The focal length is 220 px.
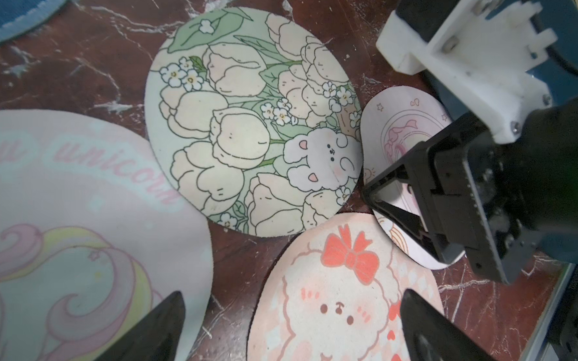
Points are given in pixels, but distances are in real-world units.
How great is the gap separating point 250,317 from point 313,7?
0.262 m

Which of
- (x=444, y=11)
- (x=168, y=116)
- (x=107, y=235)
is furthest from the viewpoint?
(x=168, y=116)

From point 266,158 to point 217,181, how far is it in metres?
0.041

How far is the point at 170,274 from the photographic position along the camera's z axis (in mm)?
136

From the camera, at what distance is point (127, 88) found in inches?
5.75

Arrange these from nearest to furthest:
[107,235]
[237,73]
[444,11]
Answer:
[444,11], [107,235], [237,73]

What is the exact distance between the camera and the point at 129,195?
0.444 ft

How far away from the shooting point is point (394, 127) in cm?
22.2

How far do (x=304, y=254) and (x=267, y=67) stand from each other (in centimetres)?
14.7

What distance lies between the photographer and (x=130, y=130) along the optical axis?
141 millimetres

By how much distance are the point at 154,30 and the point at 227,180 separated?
116 millimetres

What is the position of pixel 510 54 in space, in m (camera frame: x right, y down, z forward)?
(0.105, -0.056, 0.100)

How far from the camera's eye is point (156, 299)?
132mm

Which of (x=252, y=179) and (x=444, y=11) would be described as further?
(x=252, y=179)

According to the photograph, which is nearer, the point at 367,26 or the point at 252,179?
the point at 252,179

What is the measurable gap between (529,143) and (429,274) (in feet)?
0.479

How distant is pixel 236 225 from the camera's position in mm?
154

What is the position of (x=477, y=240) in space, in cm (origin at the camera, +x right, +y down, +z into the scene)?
(9.0, 2.7, 10.4)

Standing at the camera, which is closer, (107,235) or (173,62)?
(107,235)

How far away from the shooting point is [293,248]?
0.166 m

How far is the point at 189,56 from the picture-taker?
0.163 meters

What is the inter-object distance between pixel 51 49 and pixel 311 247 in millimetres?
209

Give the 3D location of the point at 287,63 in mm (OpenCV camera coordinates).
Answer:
(-1, -98, 191)
